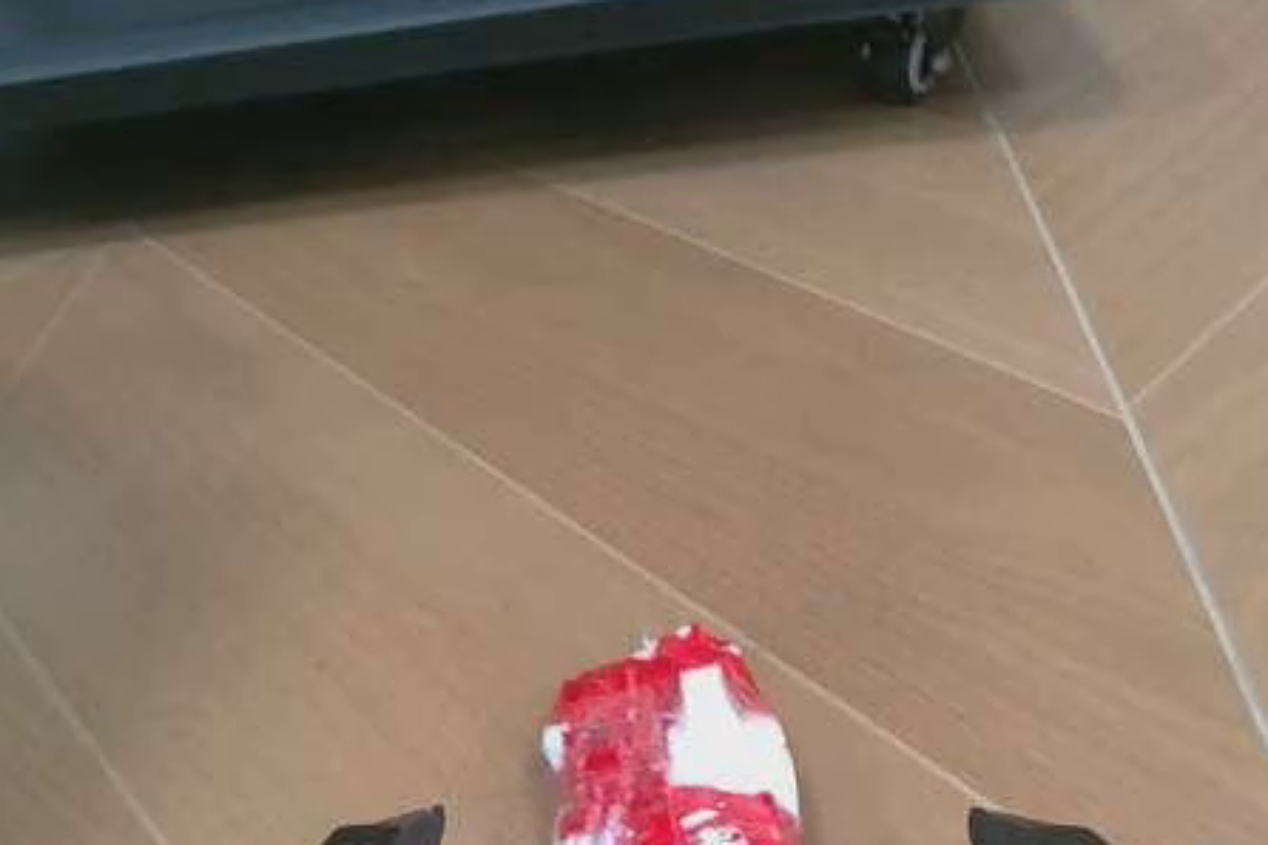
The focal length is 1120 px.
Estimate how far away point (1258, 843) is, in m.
0.238
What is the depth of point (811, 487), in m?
0.335
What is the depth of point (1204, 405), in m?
0.341
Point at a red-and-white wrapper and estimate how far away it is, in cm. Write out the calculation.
Pixel: (675, 775)
Opposite edges: (555, 776), (797, 776)
Size in pixels = 797 − 555 = 242 px
True size ≈ 5.4 cm
Distance from the camera = focal length × true size ÷ size in pixels = 1120 × 5.4 ÷ 242 = 25.0 cm
